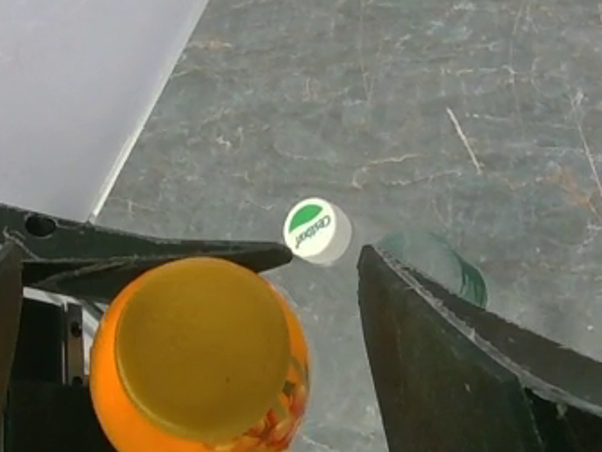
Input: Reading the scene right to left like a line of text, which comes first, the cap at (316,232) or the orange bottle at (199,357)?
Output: The cap
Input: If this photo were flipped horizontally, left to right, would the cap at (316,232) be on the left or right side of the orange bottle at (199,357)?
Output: Left
